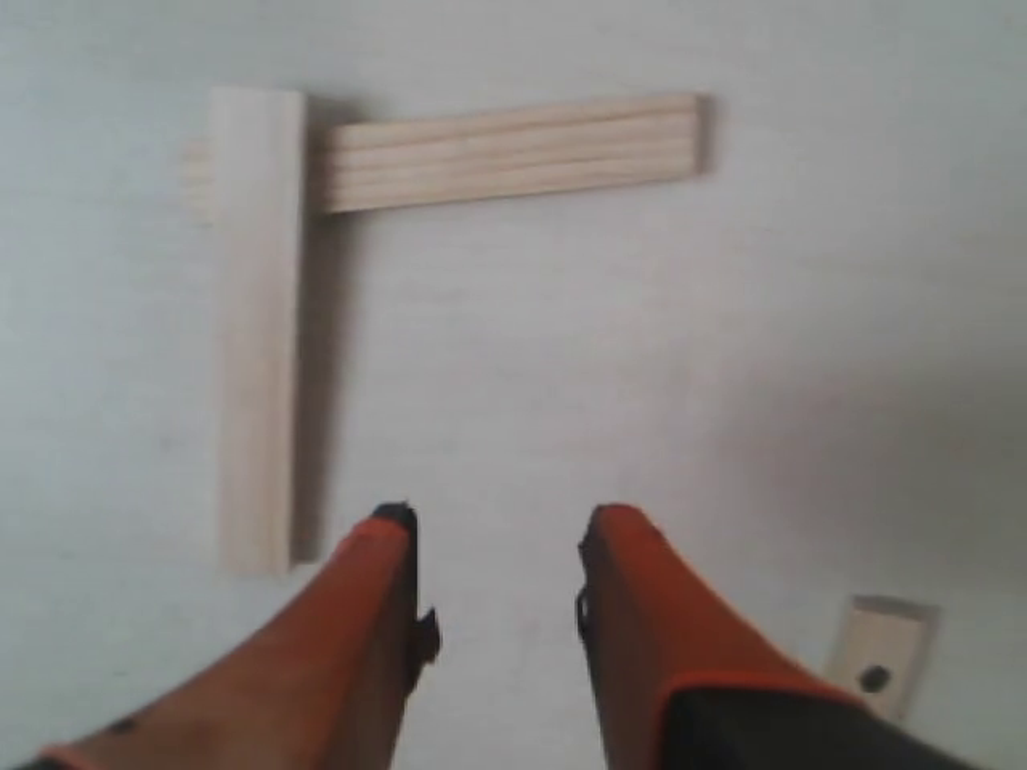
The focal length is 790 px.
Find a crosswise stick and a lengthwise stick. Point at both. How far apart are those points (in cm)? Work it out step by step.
Crosswise stick: pixel (506, 148), depth ≈ 17.0 cm
Lengthwise stick: pixel (259, 321), depth ≈ 16.9 cm
Difference across the image ≈ 6.5 cm
Depth difference = 17.0 - 16.9 = 0.1 cm
Total distance = sqrt(difference across the image^2 + depth difference^2) = sqrt(6.5^2 + 0.1^2) = 6.5 cm
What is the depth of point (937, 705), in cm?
21.1
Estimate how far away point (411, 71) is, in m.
0.175
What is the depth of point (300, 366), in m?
0.185
